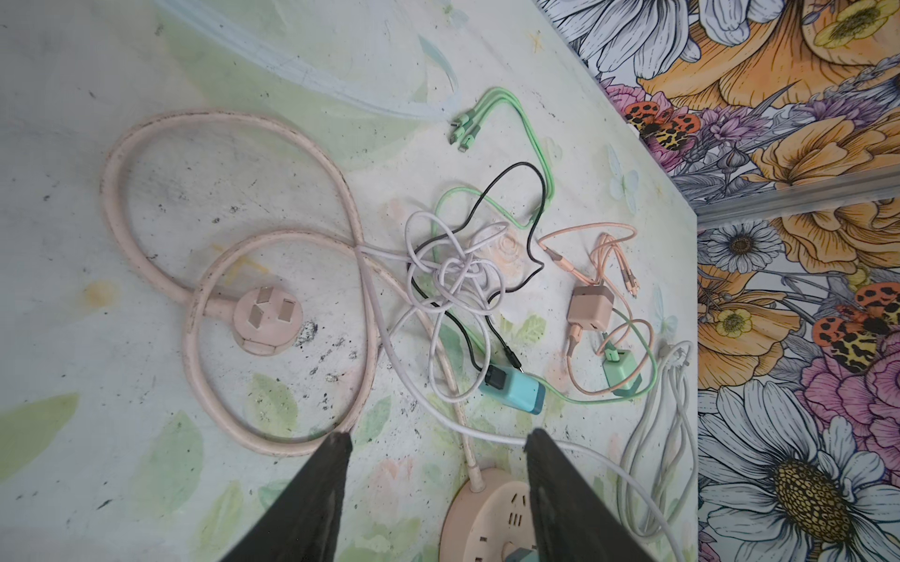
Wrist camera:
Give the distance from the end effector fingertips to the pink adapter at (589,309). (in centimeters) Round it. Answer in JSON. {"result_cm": 33}
